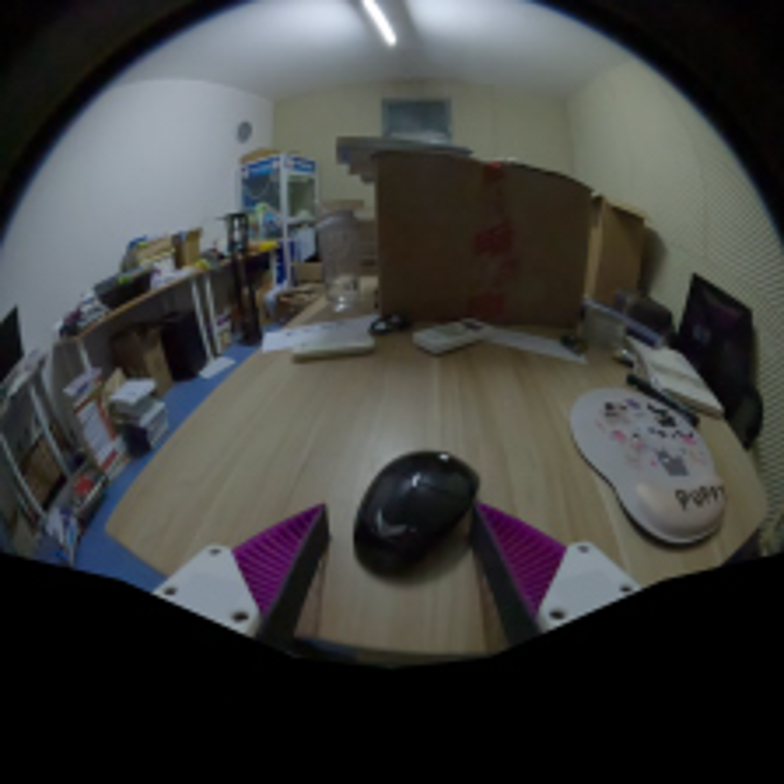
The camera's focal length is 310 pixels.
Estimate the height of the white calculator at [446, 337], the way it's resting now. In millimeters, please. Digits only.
20
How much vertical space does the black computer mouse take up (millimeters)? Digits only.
34
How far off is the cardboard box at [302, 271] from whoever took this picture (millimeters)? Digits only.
2869
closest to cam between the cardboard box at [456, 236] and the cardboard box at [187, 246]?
cardboard box at [456, 236]
